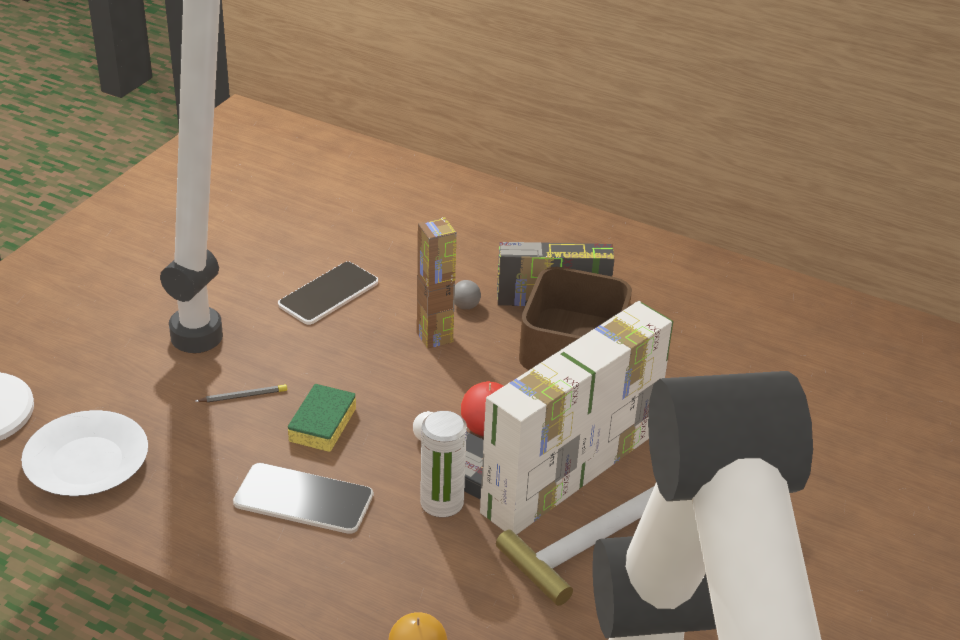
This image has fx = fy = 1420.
For this image, determine the depth of the bin located at x=567, y=310. Use m. Close to 2.06 m.
How far away does the pencil located at x=243, y=393 sit from the point where this was shot in m? 1.89 m.
Which is nearer to the camera, would you say: the can located at x=443, y=463 or the ball located at x=467, y=294? I'd say the can.
Ranking the point at x=602, y=400 and the point at x=242, y=241 by distance from the camera, which comes out farther? The point at x=242, y=241.
